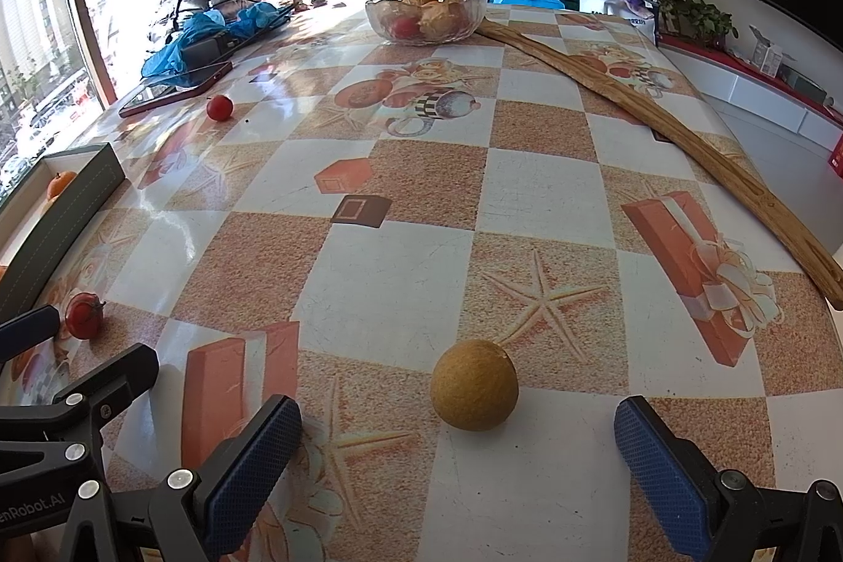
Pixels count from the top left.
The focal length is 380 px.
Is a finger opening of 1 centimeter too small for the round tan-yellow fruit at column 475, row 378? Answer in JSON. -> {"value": true}
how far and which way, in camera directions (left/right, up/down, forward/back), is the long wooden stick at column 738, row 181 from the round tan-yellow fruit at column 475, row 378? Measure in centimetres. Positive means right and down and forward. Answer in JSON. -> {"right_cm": 16.0, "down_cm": -8.7, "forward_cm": 7.5}
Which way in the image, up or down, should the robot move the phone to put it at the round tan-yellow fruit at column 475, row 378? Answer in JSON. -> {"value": "down"}
